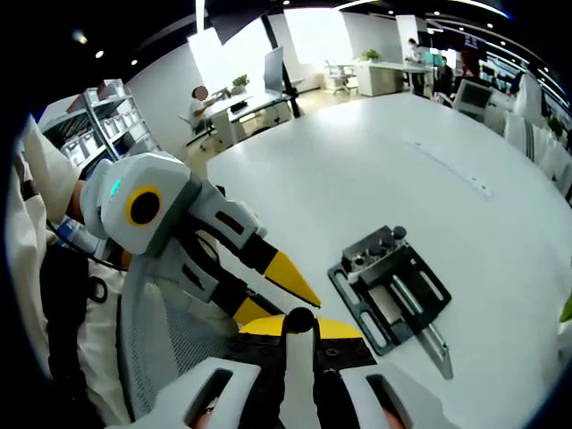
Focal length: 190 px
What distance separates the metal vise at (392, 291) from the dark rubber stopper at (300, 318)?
~161 mm
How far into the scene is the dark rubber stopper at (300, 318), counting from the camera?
~119 mm
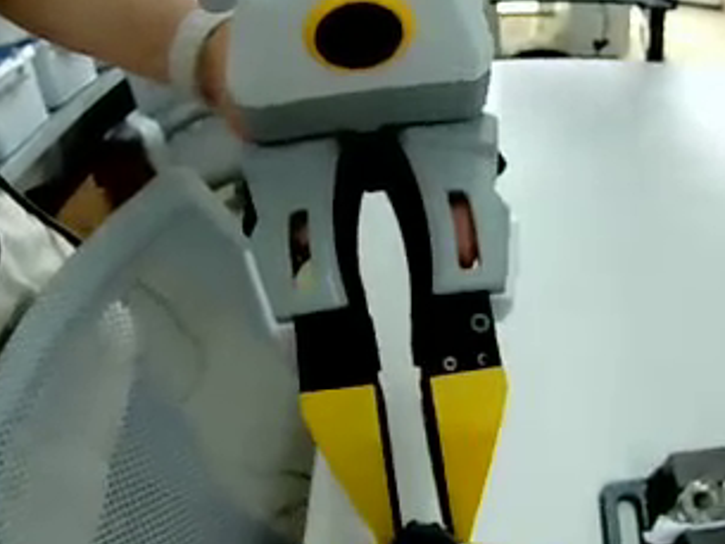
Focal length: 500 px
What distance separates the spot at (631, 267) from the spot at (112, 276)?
~359 mm
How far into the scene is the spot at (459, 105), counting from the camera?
~145 mm
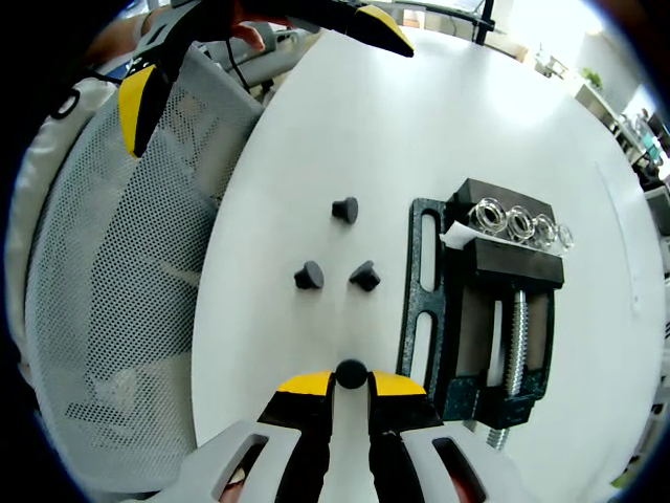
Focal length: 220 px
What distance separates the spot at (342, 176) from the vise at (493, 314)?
~151 mm
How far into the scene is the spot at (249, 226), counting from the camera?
~165 mm
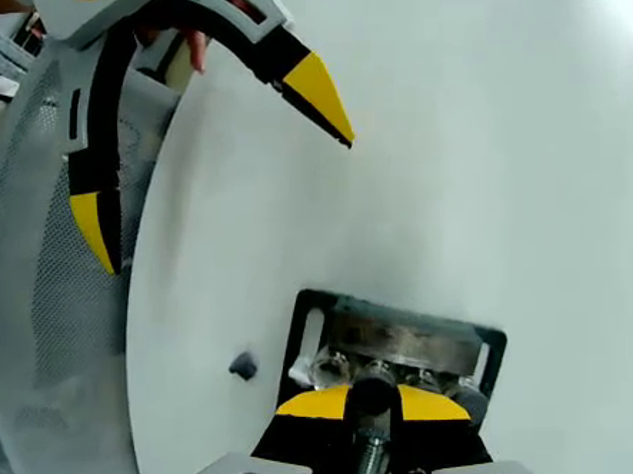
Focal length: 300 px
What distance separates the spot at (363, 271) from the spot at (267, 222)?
~75 mm
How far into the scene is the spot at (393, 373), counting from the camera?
~136 mm
